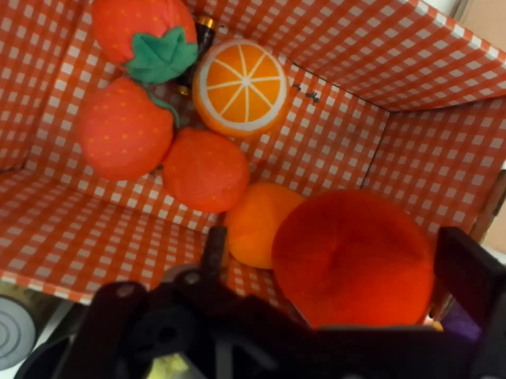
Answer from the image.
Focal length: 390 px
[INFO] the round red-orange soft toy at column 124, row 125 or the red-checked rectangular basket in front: The round red-orange soft toy
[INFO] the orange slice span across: 5.3 centimeters
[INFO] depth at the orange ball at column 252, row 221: 22.8 centimeters
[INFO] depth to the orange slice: 20.7 centimeters
